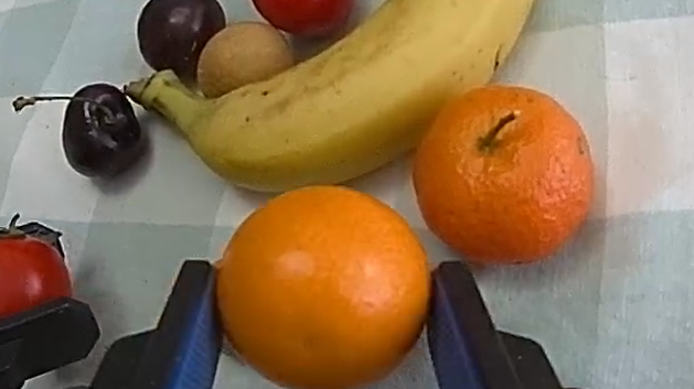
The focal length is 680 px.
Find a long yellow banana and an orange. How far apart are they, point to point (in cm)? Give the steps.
Long yellow banana: at (360, 103), depth ~ 15.6 cm
Orange: at (322, 277), depth ~ 10.3 cm
Difference across the image ~ 2.9 cm
Depth difference = 15.6 - 10.3 = 5.3 cm
Straight-line distance = sqrt(difference across the image**2 + depth difference**2) = sqrt(2.9**2 + 5.3**2) = 6.0 cm
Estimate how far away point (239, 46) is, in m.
0.189
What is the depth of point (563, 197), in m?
0.125
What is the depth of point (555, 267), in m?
0.140
